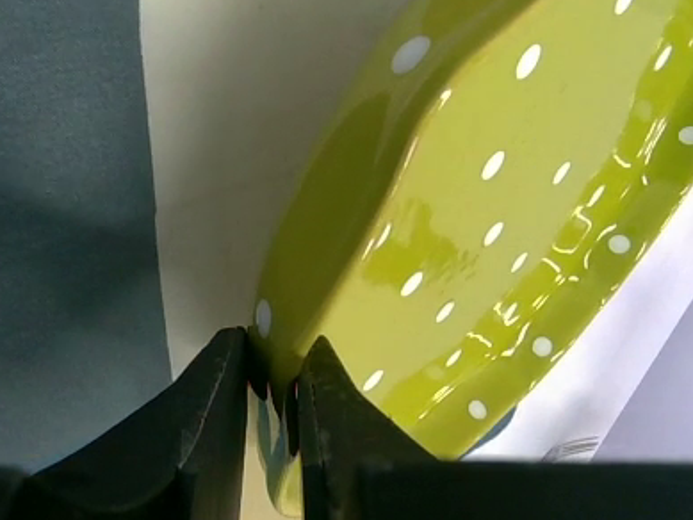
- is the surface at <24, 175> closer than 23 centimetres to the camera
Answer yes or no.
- yes
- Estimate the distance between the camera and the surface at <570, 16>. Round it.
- roughly 16 centimetres
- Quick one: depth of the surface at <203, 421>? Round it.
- roughly 9 centimetres
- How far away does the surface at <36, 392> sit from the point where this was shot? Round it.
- roughly 15 centimetres
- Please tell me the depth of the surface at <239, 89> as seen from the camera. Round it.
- roughly 16 centimetres
